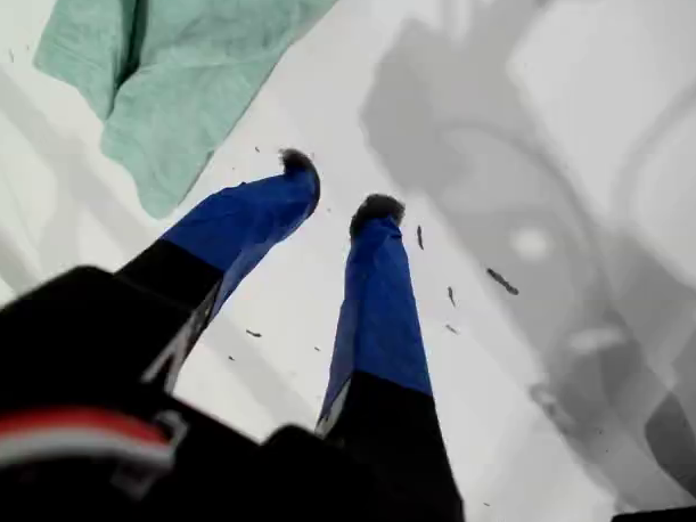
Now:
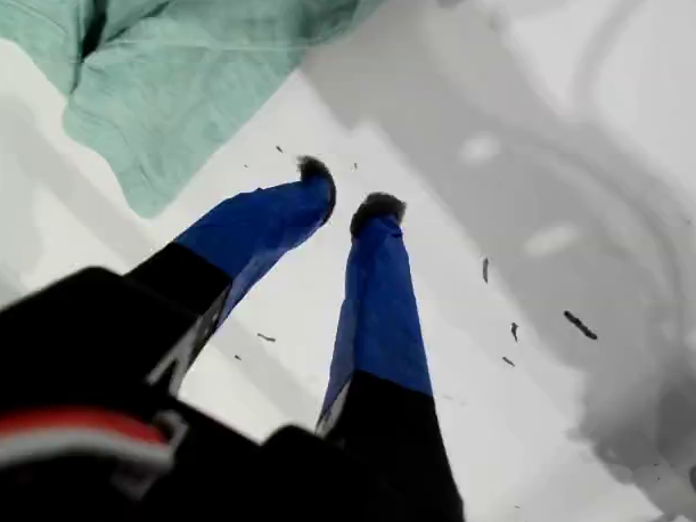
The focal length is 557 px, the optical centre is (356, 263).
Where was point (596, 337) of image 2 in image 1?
[517, 292]
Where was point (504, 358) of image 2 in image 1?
[447, 326]
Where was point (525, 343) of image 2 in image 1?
[463, 308]
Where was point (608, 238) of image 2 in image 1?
[511, 194]
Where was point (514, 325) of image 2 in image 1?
[450, 289]
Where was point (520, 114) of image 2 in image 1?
[428, 90]
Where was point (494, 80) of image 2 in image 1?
[407, 64]
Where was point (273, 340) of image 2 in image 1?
[259, 335]
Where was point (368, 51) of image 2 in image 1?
[317, 53]
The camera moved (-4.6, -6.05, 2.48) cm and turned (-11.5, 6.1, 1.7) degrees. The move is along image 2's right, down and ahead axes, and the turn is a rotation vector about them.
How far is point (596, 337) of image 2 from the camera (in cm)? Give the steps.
Same point in image 1: (517, 292)
Lens distortion: small
With the camera's turn undone = (517, 292) rotated by (11.5, -6.1, -1.7) degrees = (455, 176)
Disparity in y = 176 - 337 = -161 px
Pixels from centre = 176 - 263 = -87 px
Depth = (focal length * move down - pixels from centre * move ahead) / disparity = (557 * (-6.05) - (-87) * 2.48) / (-161) = (-3369.85 - (-215.76)) / (-161) = -3154.09 / (-161) = 19.6 cm
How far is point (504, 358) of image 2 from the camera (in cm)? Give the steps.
Same point in image 1: (447, 326)
Lens distortion: small
With the camera's turn undone = (447, 326) rotated by (11.5, -6.1, -1.7) degrees = (387, 212)
Disparity in y = 212 - 358 = -146 px
Pixels from centre = 212 - 263 = -51 px
Depth = (focal length * move down - pixels from centre * move ahead) / disparity = (557 * (-6.05) - (-51) * 2.48) / (-146) = (-3369.85 - (-126.48)) / (-146) = -3243.37 / (-146) = 22.2 cm
